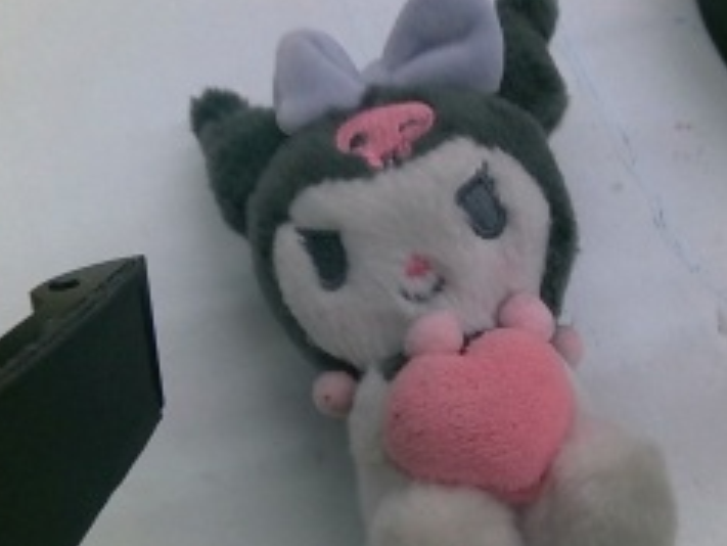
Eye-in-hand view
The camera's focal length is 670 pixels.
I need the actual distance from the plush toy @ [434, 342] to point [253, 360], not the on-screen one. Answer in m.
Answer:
0.065 metres
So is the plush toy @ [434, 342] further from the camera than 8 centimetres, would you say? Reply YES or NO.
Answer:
YES
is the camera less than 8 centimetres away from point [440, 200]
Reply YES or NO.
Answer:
NO
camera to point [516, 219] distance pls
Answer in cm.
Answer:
11.4 centimetres
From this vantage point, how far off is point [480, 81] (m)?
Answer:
0.128 metres
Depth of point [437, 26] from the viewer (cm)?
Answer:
13.0 centimetres
